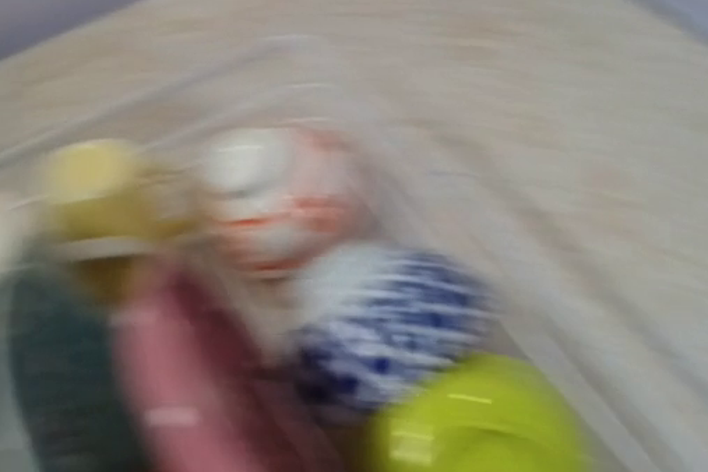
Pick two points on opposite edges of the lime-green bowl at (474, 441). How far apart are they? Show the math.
Actual span ≈ 9.6 cm
Edges: (362, 439), (584, 439)
Span in the image = 584 - 362 = 222 px
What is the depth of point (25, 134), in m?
0.67
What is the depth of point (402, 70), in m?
0.64
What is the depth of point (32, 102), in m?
0.71
